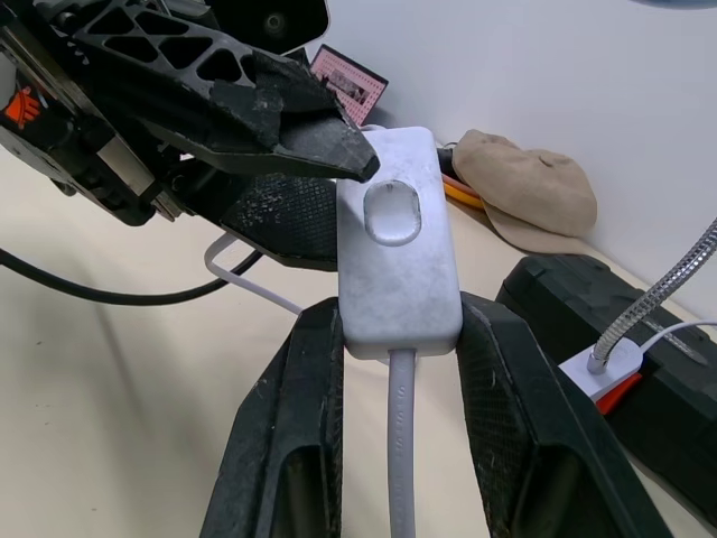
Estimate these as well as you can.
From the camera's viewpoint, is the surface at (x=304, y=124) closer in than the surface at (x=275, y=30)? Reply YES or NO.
YES
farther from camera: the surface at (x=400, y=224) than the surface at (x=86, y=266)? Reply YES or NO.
NO
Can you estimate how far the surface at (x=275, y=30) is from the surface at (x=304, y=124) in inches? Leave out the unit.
3.2
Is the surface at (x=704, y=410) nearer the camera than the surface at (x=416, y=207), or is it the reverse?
surface at (x=416, y=207)
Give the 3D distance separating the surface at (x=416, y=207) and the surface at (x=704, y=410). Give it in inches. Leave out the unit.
11.7
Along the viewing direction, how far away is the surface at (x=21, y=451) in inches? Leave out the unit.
7.4
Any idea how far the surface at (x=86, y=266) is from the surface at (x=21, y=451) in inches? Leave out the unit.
4.9
